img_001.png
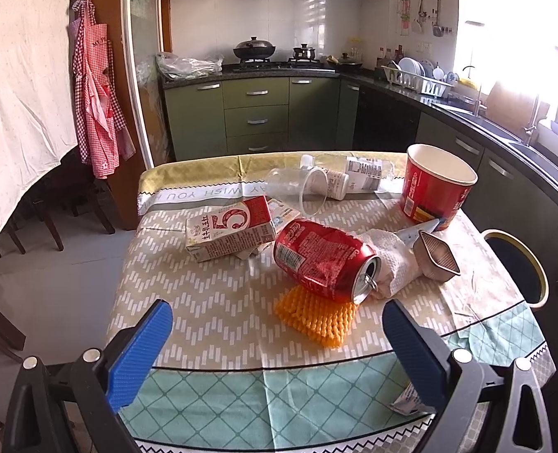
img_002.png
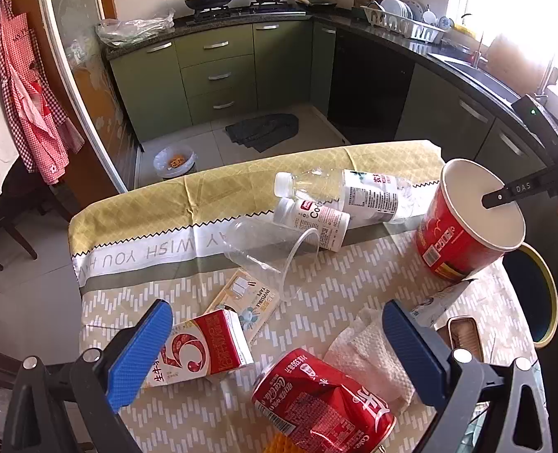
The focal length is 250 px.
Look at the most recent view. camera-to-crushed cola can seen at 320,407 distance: 15 cm
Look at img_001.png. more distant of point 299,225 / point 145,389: point 299,225
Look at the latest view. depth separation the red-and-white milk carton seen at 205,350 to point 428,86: 55 cm
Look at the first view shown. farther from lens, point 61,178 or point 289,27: point 289,27
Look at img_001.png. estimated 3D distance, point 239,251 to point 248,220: 5 cm
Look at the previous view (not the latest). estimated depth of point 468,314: 25 cm
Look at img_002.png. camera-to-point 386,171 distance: 37 cm
